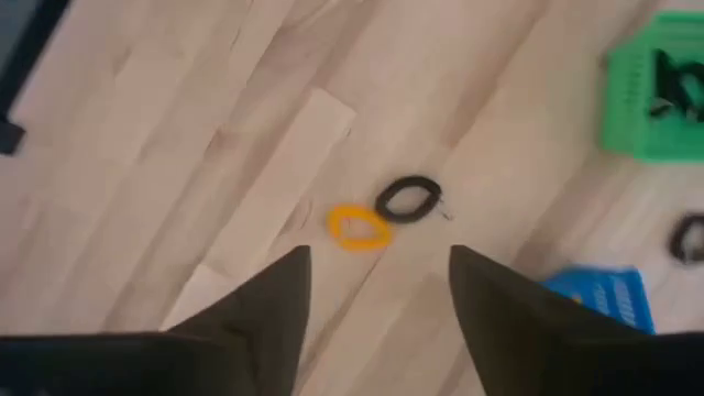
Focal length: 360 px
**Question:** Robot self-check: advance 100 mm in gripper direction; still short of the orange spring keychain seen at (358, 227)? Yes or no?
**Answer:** yes

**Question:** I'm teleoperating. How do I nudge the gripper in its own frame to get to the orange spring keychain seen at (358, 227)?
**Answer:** The gripper should go 3 mm left, 83 mm down and 204 mm forward.

